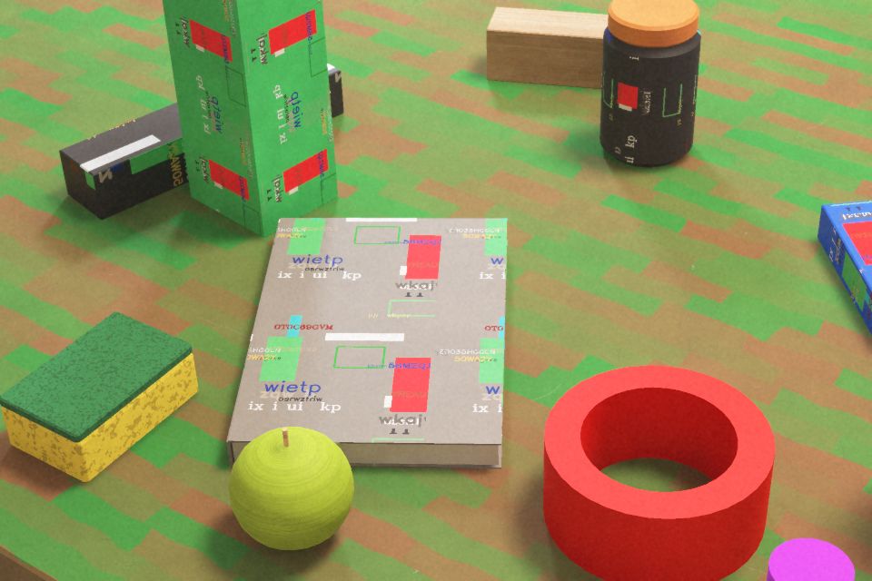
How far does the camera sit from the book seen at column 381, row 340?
87.4 centimetres.
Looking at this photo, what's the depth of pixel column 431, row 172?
104.8 centimetres.
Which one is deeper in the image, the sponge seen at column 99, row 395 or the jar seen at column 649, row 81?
The jar.
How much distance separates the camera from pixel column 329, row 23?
123.2 centimetres.
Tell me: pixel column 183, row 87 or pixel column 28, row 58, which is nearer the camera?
Pixel column 183, row 87.
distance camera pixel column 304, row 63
95.4 centimetres.
